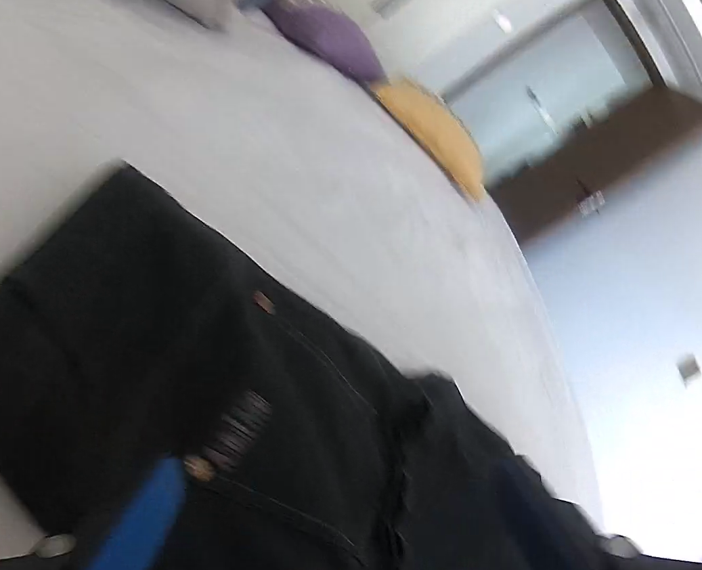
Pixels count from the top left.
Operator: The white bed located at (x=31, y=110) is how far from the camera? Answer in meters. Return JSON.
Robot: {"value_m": 0.236}
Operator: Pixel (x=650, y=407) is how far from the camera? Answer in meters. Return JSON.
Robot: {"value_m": 1.408}
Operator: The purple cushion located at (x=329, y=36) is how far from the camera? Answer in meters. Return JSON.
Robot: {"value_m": 0.916}
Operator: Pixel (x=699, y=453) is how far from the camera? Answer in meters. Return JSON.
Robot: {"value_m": 1.134}
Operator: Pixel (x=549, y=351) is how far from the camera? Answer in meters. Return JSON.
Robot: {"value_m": 0.987}
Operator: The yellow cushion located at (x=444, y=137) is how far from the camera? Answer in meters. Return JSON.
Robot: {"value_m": 1.143}
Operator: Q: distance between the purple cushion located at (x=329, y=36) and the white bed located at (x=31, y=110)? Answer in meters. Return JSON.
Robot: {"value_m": 0.853}
